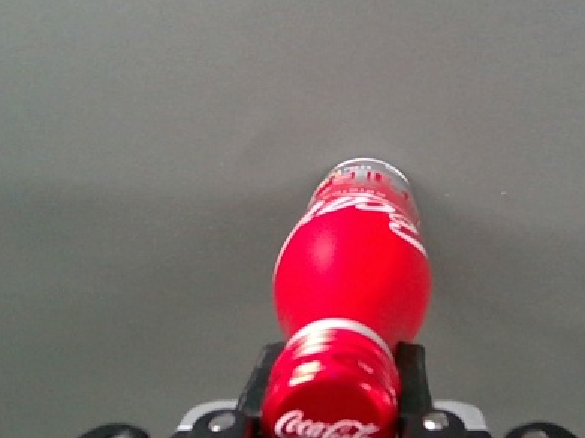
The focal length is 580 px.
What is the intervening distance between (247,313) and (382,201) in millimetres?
142

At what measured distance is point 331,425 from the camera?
12.0 cm

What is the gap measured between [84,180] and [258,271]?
0.337ft

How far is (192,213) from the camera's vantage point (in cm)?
31.1

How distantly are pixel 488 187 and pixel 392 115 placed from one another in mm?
61

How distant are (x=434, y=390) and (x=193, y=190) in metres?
0.167

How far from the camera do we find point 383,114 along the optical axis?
282mm

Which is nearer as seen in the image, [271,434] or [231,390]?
[271,434]

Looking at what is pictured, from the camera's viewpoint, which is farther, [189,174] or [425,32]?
[189,174]

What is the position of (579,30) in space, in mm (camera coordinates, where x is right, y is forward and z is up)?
(138, 257, 91)

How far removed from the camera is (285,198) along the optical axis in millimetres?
301

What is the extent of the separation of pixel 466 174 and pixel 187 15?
16.0 cm

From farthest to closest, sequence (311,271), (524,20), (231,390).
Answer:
(231,390) → (524,20) → (311,271)

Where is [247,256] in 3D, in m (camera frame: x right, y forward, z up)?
(-0.023, 0.312, -0.019)

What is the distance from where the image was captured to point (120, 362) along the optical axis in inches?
13.33

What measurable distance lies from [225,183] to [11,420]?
19.0 centimetres

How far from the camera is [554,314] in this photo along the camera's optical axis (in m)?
0.290

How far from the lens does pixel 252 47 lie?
286mm

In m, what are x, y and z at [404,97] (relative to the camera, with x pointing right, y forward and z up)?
(0.055, 0.278, 0.060)

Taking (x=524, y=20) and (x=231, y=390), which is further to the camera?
(x=231, y=390)

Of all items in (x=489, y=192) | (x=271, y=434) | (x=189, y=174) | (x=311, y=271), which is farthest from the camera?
(x=189, y=174)

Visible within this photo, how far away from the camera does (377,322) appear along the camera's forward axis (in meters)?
0.148

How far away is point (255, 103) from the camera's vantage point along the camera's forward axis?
0.292 m
